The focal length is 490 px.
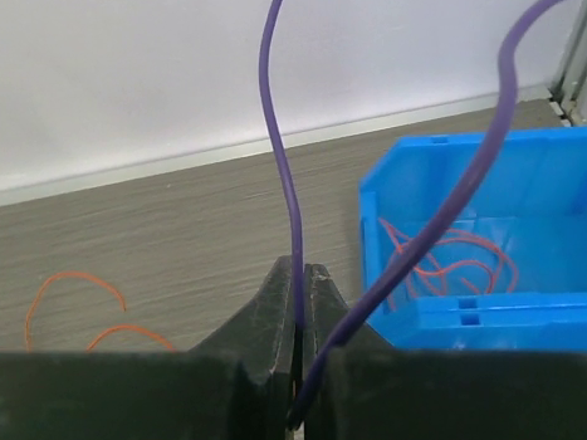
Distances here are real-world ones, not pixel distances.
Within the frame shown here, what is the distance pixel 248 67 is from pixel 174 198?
160 mm

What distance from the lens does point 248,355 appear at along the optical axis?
80 millimetres

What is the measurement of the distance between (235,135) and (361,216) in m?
0.220

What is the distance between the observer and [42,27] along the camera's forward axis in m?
0.444

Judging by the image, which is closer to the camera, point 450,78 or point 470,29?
point 470,29

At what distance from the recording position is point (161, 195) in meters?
0.544

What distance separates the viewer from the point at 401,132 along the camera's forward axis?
55.0cm

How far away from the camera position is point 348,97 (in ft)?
1.834

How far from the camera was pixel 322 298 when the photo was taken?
11.0 cm

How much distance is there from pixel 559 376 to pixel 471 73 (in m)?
0.581

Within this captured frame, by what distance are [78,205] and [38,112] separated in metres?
0.106

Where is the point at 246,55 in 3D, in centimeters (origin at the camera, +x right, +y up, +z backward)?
(-4.7, 16.5, -49.6)

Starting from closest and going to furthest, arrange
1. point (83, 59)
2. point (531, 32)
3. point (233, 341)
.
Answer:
1. point (233, 341)
2. point (83, 59)
3. point (531, 32)

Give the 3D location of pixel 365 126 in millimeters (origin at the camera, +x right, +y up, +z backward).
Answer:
(83, 108, -565)

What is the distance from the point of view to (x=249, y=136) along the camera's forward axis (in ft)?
1.910

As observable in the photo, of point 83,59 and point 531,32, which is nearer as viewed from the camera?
point 83,59

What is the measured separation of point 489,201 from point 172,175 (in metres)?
0.337

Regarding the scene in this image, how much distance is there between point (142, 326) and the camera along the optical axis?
459 mm

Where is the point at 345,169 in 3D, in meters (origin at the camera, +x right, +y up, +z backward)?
(0.056, 0.055, -0.530)

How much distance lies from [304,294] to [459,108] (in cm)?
51.1

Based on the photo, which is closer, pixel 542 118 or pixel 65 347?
pixel 65 347

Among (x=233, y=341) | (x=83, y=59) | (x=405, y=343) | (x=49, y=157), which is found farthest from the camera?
(x=49, y=157)

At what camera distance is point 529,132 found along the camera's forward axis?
1.252 feet
